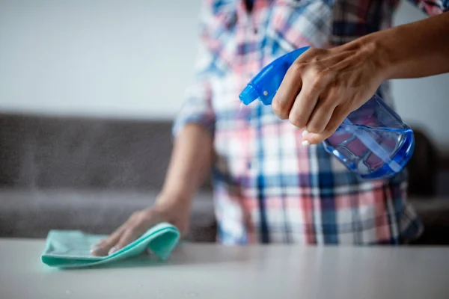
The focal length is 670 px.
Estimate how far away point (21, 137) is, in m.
0.972
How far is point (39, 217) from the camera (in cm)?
102.8
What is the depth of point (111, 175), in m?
1.037
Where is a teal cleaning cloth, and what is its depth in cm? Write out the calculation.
Position in the image: (83, 242)
Endpoints: (43, 253), (177, 241)
Span in pixels = sqrt((177 - 43)^2 + (253 - 241)^2) = 135 px
True span ≈ 19.0 cm
Distance from the camera = focal length * true span / span in pixels = 670 * 19.0 / 135 = 94.3 cm
